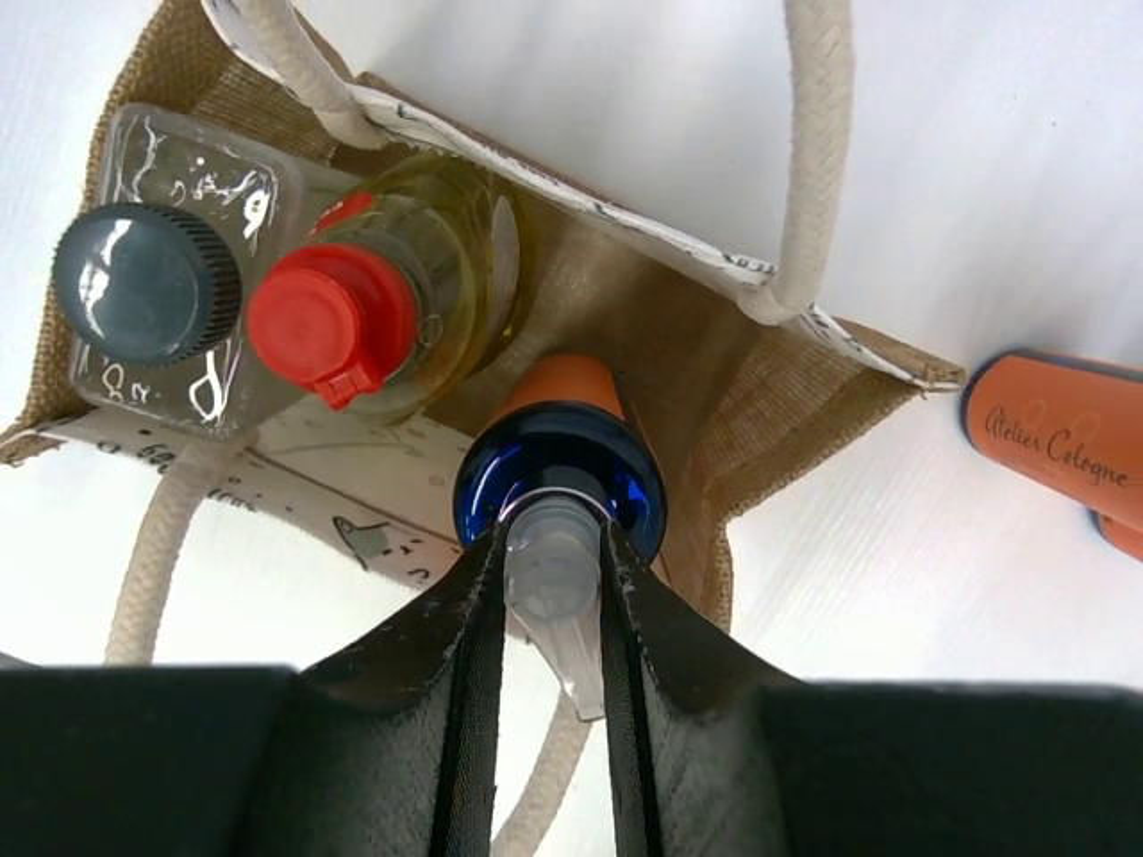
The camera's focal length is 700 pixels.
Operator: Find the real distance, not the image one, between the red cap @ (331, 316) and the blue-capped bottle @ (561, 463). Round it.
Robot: About 0.07 m.
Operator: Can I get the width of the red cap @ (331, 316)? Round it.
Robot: About 0.03 m.
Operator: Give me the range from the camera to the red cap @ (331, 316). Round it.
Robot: About 0.12 m.
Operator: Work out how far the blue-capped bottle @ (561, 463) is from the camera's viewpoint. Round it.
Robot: About 0.17 m.
